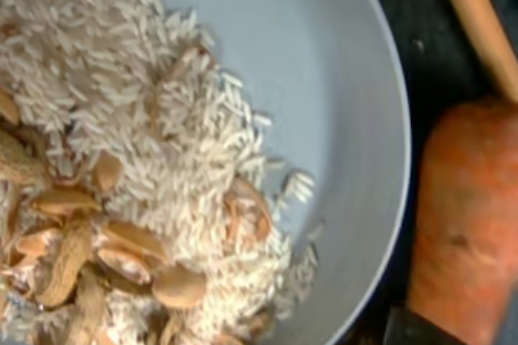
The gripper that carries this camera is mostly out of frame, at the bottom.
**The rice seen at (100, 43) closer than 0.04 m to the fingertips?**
no

